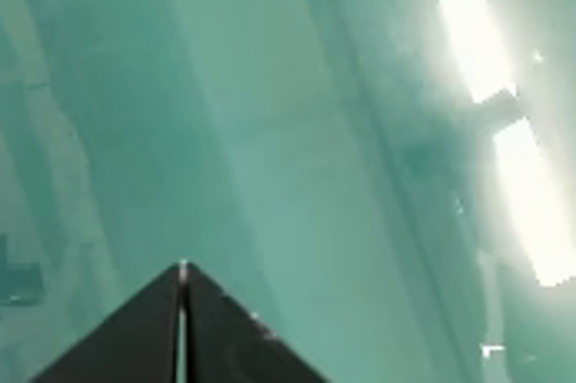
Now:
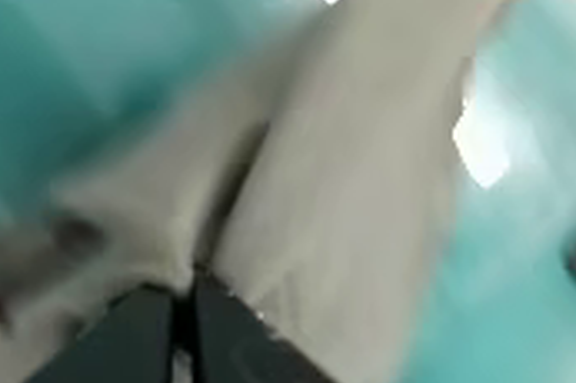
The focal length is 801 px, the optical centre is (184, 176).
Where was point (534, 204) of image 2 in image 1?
out of view
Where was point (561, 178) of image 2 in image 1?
out of view
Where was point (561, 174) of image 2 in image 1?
out of view
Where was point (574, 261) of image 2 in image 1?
out of view
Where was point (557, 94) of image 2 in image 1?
out of view
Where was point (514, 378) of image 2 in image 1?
out of view
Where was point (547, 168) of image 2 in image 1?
out of view
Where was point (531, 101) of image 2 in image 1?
out of view
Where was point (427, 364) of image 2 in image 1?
out of view
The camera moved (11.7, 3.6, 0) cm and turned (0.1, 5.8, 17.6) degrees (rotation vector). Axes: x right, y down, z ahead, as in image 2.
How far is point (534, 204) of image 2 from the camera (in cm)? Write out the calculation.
Match in image 1: out of view, so can't triangulate
Depth by eye ≈ 65.1 cm
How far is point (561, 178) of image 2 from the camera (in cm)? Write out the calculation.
Match in image 1: out of view, so can't triangulate
Depth by eye ≈ 66.5 cm
